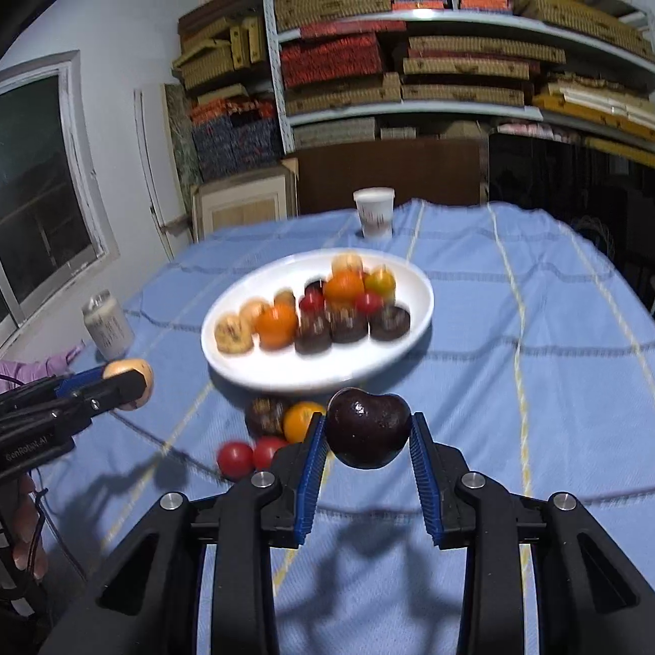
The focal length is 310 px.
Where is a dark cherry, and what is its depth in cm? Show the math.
Pixel: (368, 428)
Opposite edges: (360, 468), (372, 395)
Size in pixels = sqrt((372 - 360)**2 + (468 - 395)**2) = 74 px
True size ~ 2.8 cm
Distance from the camera = focal length * true size / size in pixels = 310 * 2.8 / 74 = 11.7 cm
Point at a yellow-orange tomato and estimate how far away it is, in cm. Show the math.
Pixel: (275, 326)
Opposite edges: (271, 306), (283, 347)
Size in pixels = sqrt((283 - 271)**2 + (347 - 306)**2) = 43 px
True size ~ 4.3 cm
Distance from the camera = focal length * true size / size in pixels = 310 * 4.3 / 43 = 31.0 cm
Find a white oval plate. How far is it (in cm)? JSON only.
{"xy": [284, 372], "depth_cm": 28.7}
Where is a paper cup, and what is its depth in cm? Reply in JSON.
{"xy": [373, 203], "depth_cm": 49.2}
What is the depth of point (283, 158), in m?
1.254
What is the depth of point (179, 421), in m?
0.256
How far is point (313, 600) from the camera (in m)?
0.136
